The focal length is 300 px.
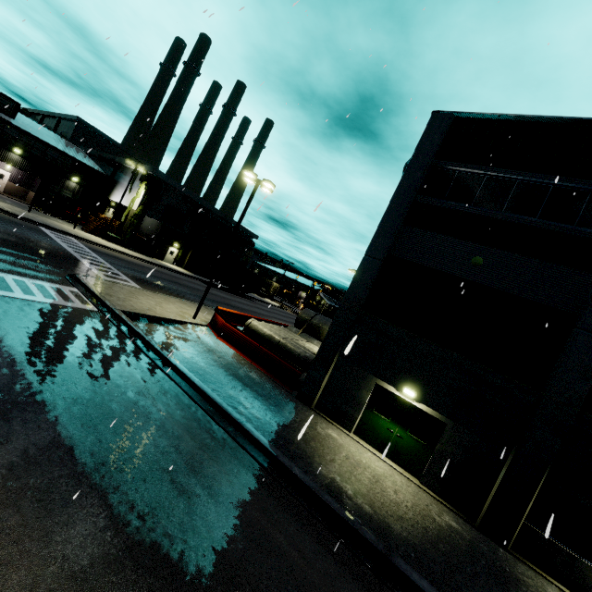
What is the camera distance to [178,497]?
5938 millimetres

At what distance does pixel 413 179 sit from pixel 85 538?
15.6m

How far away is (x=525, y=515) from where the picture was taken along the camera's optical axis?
9.55m

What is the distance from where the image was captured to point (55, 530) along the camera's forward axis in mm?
4395

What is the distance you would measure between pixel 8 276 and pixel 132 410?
398 inches

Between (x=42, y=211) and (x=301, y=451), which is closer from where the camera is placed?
(x=301, y=451)

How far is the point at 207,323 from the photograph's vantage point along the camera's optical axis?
19.7 metres

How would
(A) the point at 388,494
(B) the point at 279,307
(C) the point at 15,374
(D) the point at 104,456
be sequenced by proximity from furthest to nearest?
(B) the point at 279,307, (A) the point at 388,494, (C) the point at 15,374, (D) the point at 104,456

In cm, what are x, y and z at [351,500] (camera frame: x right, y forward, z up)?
(165, 885, -613)

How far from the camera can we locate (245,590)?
15.8ft

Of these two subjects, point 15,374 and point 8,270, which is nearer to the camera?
point 15,374

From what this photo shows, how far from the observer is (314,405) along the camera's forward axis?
1389 centimetres

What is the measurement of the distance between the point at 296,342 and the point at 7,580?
14.7 meters

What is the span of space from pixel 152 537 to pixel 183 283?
30987 mm

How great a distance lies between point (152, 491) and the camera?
579 centimetres

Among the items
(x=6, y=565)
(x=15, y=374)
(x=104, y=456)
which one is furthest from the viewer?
(x=15, y=374)

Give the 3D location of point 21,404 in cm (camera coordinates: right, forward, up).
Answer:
(-590, 636, -234)

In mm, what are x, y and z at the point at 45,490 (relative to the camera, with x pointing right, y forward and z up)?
(-4124, 4879, -3209)

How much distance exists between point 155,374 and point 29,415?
168 inches

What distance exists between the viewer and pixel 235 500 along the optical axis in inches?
257

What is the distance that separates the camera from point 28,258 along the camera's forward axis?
16.3 metres

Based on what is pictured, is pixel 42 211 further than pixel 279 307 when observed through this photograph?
No

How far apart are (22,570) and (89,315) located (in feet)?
34.8
